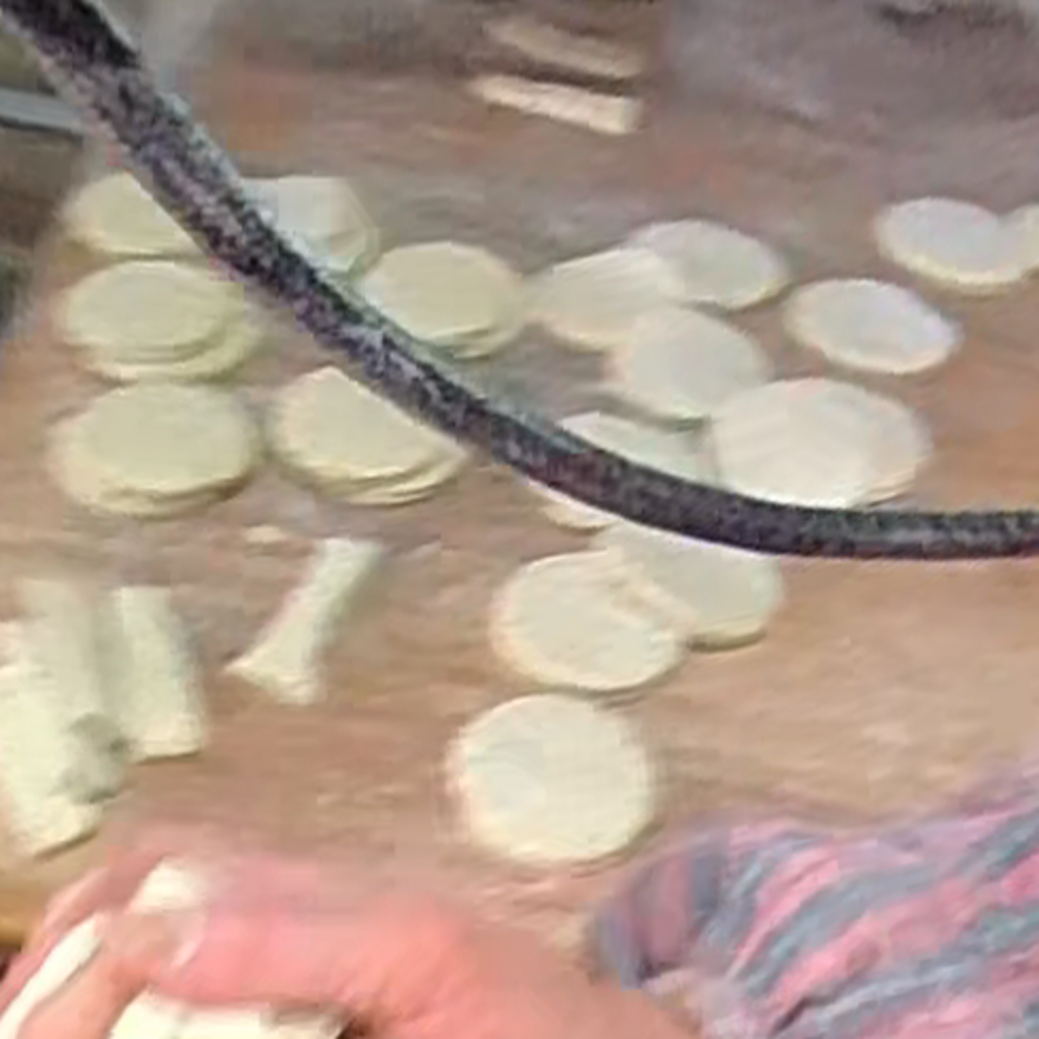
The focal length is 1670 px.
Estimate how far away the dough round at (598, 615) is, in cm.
67.4
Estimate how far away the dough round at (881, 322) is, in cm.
82.1
